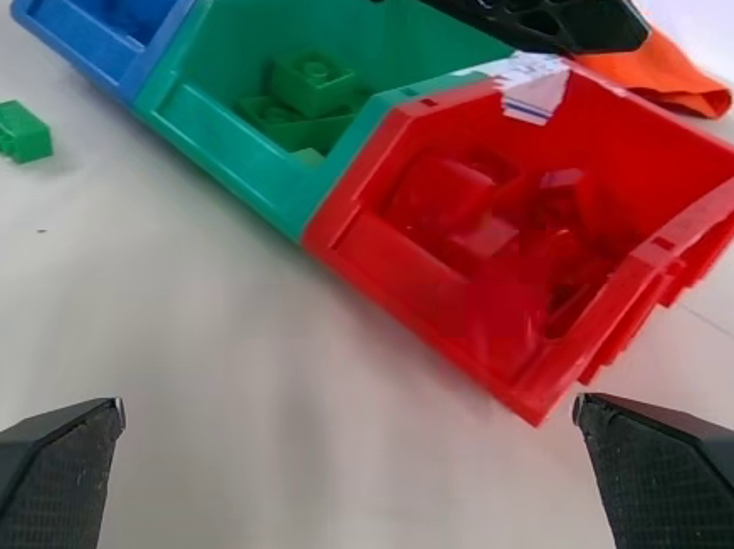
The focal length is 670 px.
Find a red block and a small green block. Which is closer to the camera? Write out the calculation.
Red block: at (526, 245), depth ≈ 28.4 cm
Small green block: at (7, 125), depth ≈ 31.3 cm
Compare the depths: 28.4 < 31.3
Answer: red block
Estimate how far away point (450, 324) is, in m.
0.26
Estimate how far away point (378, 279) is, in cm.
27.1
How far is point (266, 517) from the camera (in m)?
0.22
